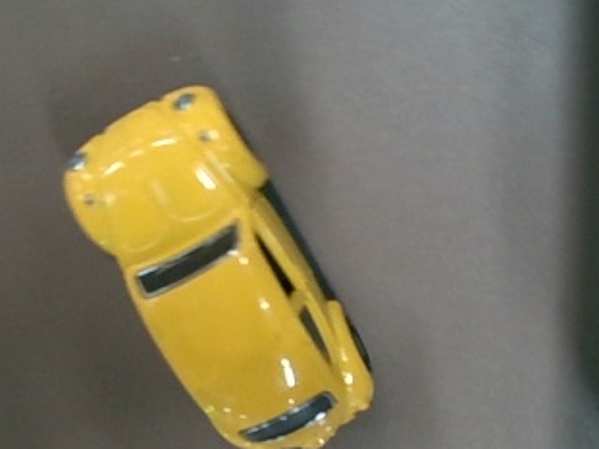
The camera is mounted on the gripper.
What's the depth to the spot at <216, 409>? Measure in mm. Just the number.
193
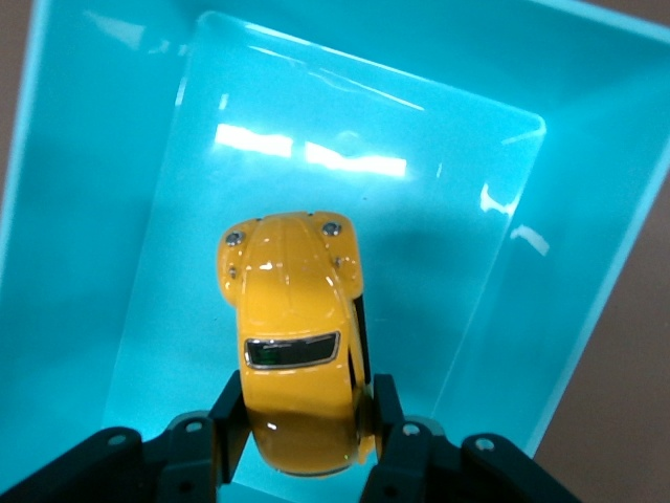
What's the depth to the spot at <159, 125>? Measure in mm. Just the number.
247
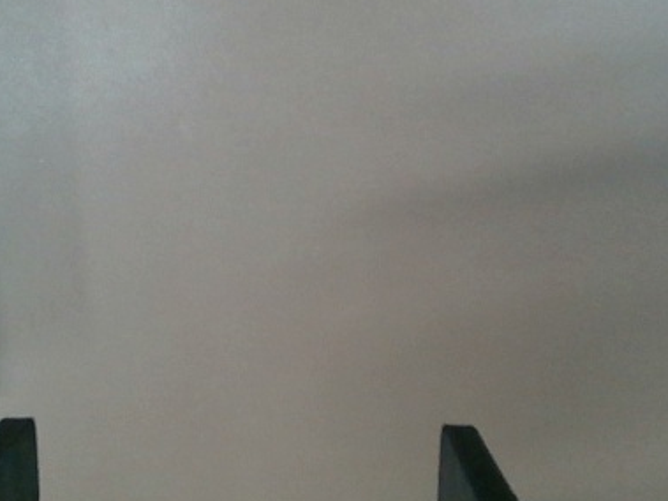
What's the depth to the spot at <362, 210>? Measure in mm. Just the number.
617
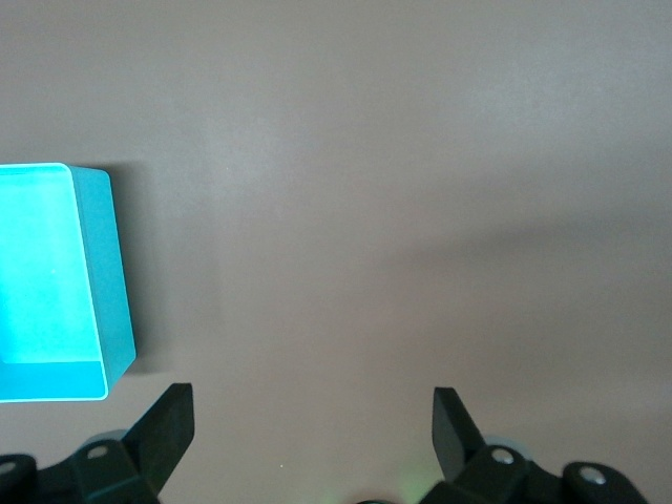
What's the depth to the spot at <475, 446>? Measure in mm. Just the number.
114
